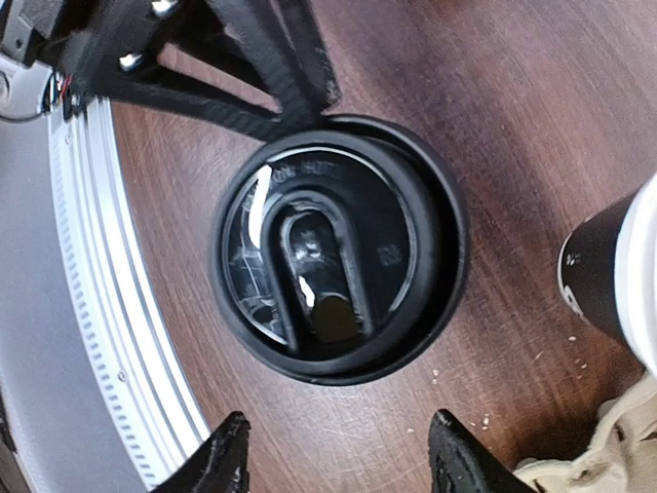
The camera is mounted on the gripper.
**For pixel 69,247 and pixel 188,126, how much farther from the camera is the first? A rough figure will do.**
About 42 mm further away.

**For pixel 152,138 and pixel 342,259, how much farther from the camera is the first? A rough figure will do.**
About 179 mm further away.

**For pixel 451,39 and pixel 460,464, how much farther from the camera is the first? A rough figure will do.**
About 140 mm further away.

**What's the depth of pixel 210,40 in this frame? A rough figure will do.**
It's about 120 mm away.

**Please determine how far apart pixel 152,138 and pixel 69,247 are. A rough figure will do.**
About 163 mm, straight-line.

